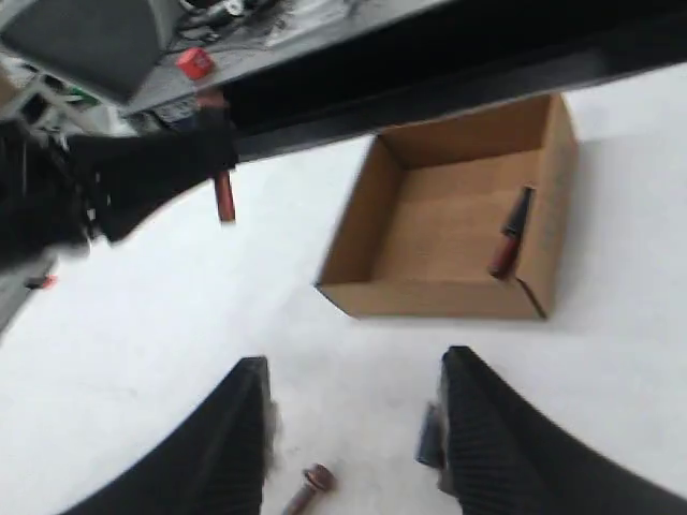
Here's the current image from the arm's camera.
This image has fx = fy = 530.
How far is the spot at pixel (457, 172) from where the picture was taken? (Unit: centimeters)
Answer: 43.6 centimeters
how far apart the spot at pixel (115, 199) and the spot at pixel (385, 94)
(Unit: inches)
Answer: 15.1 inches
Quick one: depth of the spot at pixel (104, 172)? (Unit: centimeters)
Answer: 25.5 centimeters
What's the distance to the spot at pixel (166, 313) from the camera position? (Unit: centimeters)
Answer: 52.6 centimeters
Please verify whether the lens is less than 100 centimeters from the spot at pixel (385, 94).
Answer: yep
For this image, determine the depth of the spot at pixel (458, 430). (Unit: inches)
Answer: 4.3 inches
